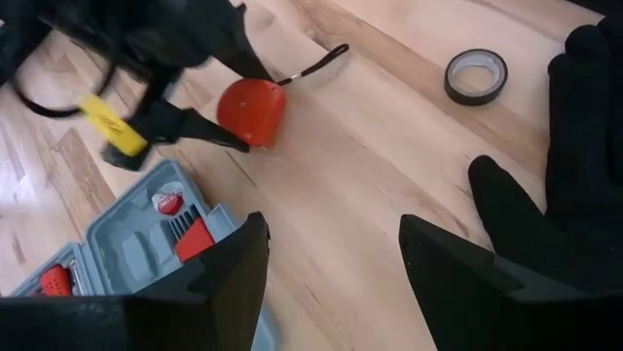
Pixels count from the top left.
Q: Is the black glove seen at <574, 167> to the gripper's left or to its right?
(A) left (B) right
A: B
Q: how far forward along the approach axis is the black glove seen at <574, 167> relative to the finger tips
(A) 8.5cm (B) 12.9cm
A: A
